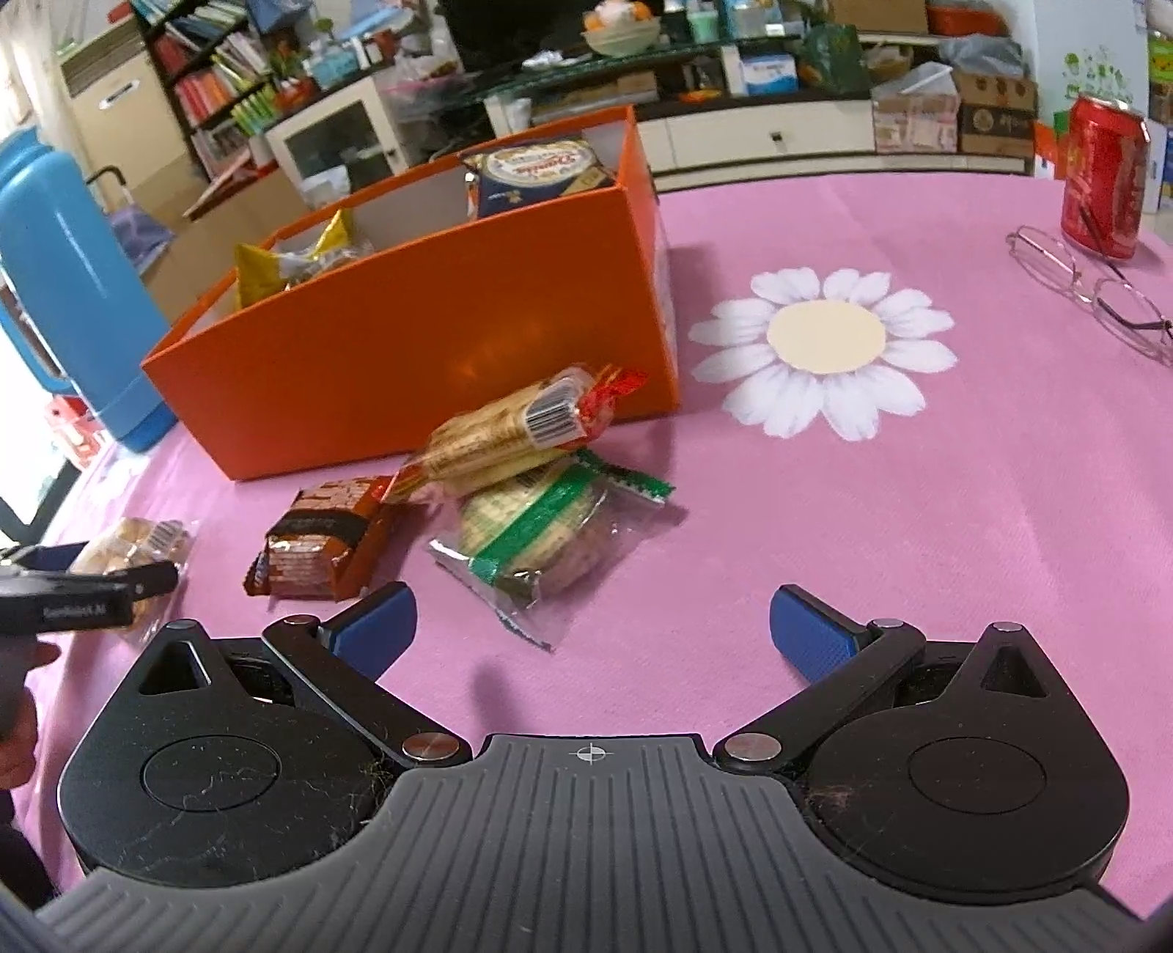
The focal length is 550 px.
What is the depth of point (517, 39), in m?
1.322
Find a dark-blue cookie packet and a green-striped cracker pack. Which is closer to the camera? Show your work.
Dark-blue cookie packet: at (527, 173), depth ~ 21.6 cm
Green-striped cracker pack: at (539, 537), depth ~ 17.7 cm
Comparison: 17.7 < 21.6
Closer: green-striped cracker pack
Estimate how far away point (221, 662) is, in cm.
6.6
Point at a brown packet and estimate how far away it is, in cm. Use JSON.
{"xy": [323, 550], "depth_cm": 19.1}
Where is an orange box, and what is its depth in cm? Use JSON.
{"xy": [348, 365], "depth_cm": 21.9}
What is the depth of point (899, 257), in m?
0.278
